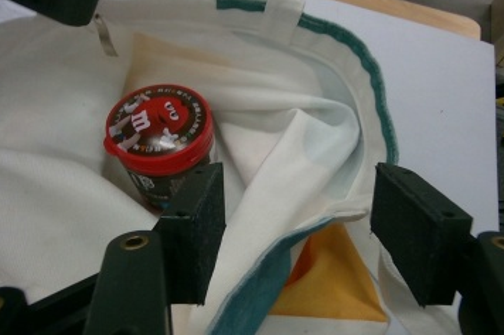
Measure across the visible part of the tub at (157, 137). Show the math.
True size: about 6.4 cm
Edges: (126, 169), (199, 96)
Size in pixels = sqrt((199 - 126)^2 + (169 - 96)^2) = 103 px
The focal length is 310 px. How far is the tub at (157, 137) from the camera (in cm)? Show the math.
Distance from the camera = focal length * true size / size in pixels = 310 * 6.4 / 103 = 19.3 cm
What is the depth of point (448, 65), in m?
0.357
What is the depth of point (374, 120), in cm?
19.6
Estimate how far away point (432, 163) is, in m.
0.277
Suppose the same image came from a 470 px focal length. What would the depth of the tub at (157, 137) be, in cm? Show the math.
Distance from the camera = focal length * true size / size in pixels = 470 * 6.4 / 103 = 29.2 cm
